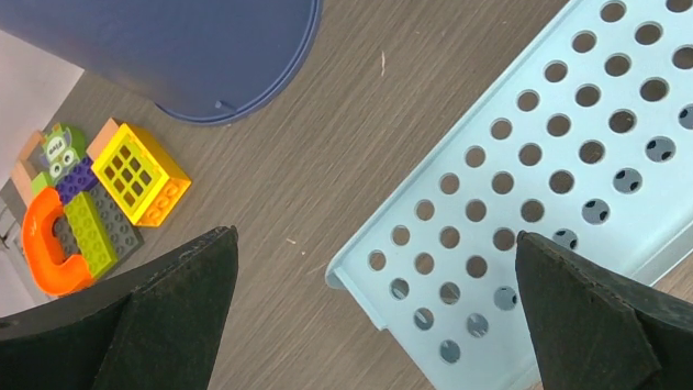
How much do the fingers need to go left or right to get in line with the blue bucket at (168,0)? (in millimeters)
155 millimeters to the left
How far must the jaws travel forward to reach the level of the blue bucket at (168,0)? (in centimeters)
24.2 centimeters
